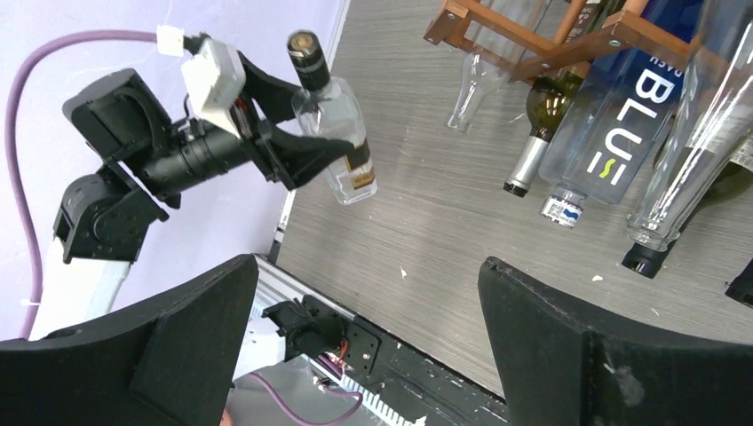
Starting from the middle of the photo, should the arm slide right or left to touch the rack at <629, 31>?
right
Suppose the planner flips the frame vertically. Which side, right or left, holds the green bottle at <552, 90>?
right
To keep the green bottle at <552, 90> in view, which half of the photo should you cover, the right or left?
left
